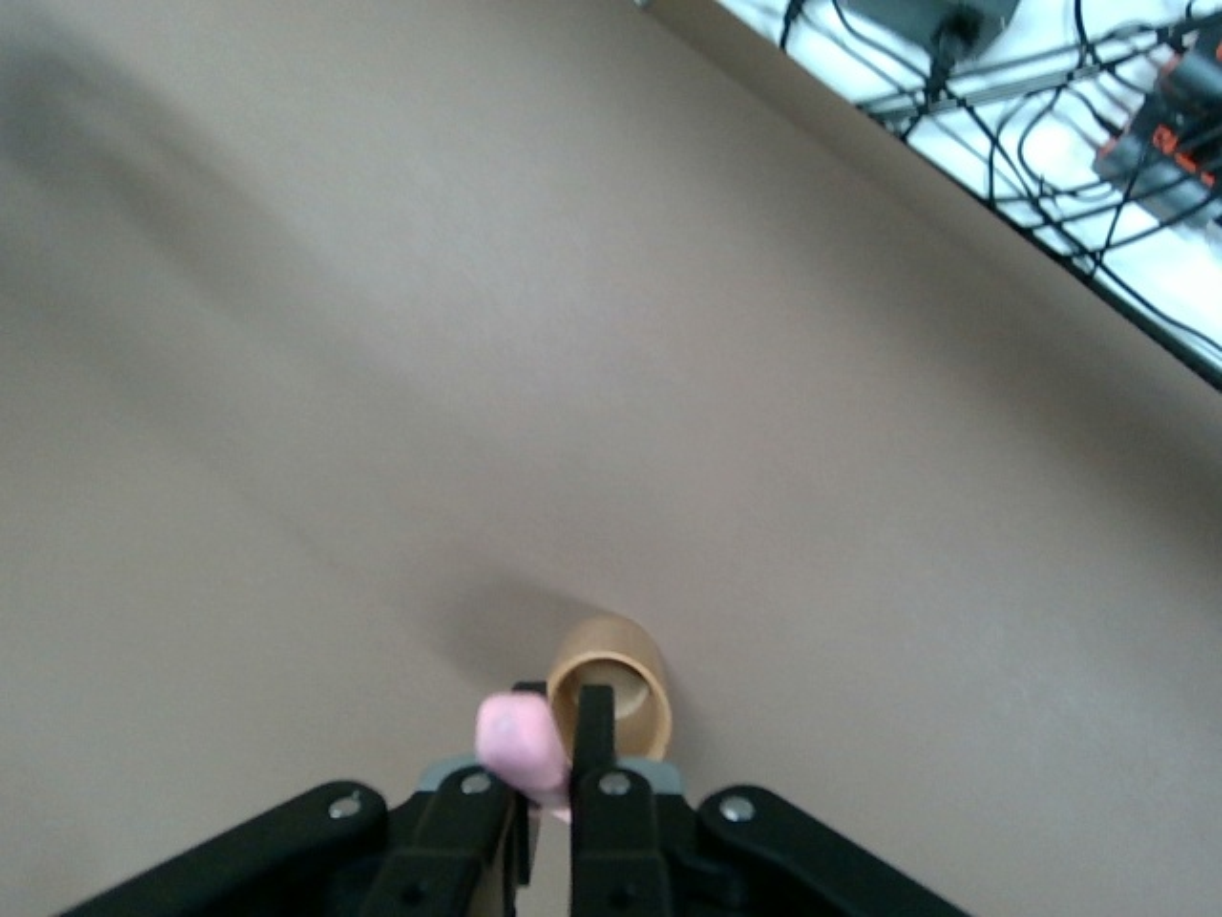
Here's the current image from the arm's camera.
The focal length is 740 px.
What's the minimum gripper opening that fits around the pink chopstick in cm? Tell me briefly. Something like 1.5 centimeters.
